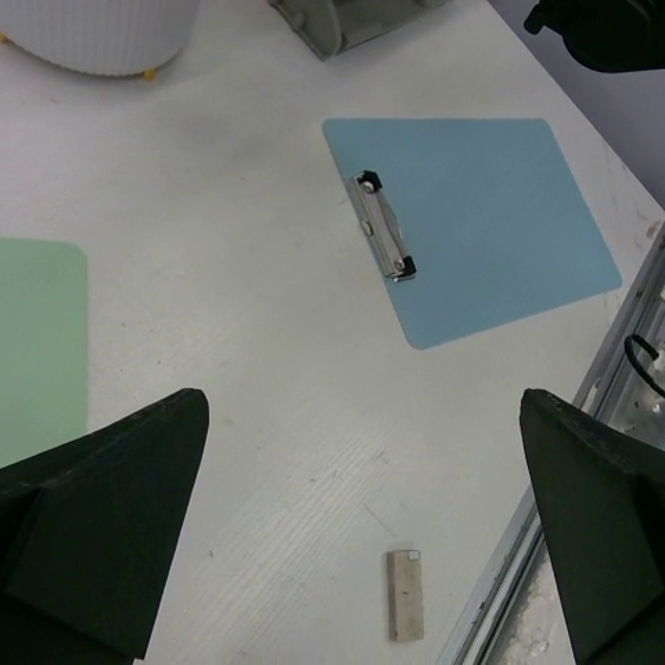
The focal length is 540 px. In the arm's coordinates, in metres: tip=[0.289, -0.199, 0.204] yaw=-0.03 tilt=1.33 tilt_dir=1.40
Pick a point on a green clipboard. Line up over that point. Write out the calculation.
Green clipboard: pixel (11, 331)
Going straight down, the gripper lands at: (205, 494)
Error right in the picture ≈ -0.116 m
Error up in the picture ≈ 0.081 m
Picture right, in the arm's axes = (cos(yaw), sin(yaw)) = (cos(-0.03), sin(-0.03)) = (1.000, -0.030)
Picture up, in the arm's axes = (-sin(yaw), cos(yaw)) = (0.030, 1.000)
Move = error right × picture right + error up × picture up = -0.116 × (1.000, -0.030) + 0.081 × (0.030, 1.000) = (-0.114, 0.084) m
New position = tip + move = (0.289, -0.199) + (-0.114, 0.084) = (0.175, -0.115) m
Distance to move = √((-0.114)² + 0.084²) = 0.142 m
Lined up before the move (within 0.02 m)? 0.142 ≥ 0.02, so no
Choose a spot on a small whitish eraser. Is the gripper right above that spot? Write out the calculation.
Small whitish eraser: pixel (402, 564)
Going straight down, the gripper lands at: (205, 494)
Error right in the picture ≈ 0.131 m
Error up in the picture ≈ -0.038 m
Picture right, in the arm's axes = (cos(yaw), sin(yaw)) = (cos(-0.03), sin(-0.03)) = (1.000, -0.030)
Picture up, in the arm's axes = (-sin(yaw), cos(yaw)) = (0.030, 1.000)
Move = error right × picture right + error up × picture up = 0.131 × (1.000, -0.030) + (-0.038) × (0.030, 1.000) = (0.130, -0.042) m
New position = tip + move = (0.289, -0.199) + (0.130, -0.042) = (0.419, -0.241) m
Distance to move = √(0.130² + (-0.042)²) = 0.137 m
Lined up (within 0.02 m)? 0.137 ≥ 0.02, so no
